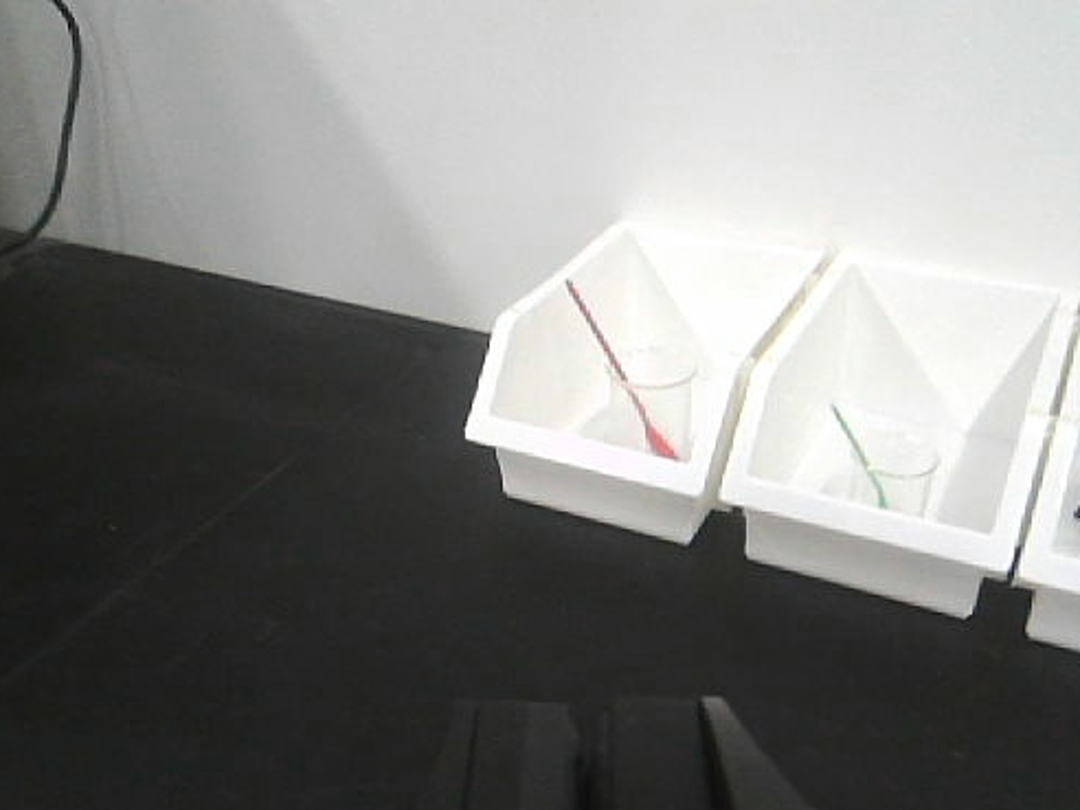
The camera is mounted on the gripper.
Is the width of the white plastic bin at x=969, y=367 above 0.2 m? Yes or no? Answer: No.
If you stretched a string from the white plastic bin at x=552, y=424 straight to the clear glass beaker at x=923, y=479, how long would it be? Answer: Approx. 0.229 m.
